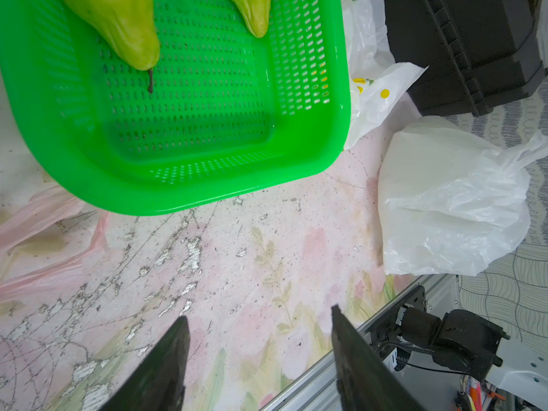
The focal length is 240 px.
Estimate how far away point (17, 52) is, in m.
0.119
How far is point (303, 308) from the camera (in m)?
0.356
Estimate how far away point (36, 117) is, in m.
0.124
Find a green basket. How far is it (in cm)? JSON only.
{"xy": [241, 123], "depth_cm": 29.0}
